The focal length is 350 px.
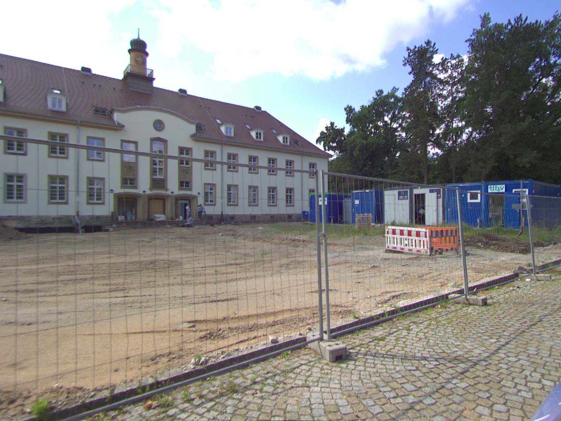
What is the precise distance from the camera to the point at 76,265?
12583 millimetres

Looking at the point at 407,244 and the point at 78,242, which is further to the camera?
the point at 78,242

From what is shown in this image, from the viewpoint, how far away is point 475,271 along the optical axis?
10.0 m

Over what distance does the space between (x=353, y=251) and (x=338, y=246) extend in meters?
2.85

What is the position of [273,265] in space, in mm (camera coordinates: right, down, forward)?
(-229, 1863, 12325)

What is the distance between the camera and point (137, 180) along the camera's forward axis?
36.1 m

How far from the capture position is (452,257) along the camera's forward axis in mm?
12745

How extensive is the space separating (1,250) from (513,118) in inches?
1719

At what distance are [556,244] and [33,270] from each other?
67.2 ft

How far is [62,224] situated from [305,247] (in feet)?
83.6

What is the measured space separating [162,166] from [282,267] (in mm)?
29494

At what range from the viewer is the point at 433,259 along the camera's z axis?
12.4m

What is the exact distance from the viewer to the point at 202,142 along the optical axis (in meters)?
40.2

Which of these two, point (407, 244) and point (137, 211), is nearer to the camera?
point (407, 244)

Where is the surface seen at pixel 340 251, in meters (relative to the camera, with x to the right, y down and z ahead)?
(2.78, 1.80, 15.88)

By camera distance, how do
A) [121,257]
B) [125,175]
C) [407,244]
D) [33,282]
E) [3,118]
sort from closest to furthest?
1. [33,282]
2. [121,257]
3. [407,244]
4. [3,118]
5. [125,175]

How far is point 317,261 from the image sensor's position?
13060 mm

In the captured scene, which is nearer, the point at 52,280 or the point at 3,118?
the point at 52,280

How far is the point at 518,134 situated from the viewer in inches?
1351

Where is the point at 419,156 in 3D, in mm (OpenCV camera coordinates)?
(18386, -6860, 45016)

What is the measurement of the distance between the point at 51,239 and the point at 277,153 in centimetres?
2877

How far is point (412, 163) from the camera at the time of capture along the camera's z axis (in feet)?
155

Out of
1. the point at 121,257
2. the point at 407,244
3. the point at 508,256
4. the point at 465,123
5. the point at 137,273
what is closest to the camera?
the point at 137,273
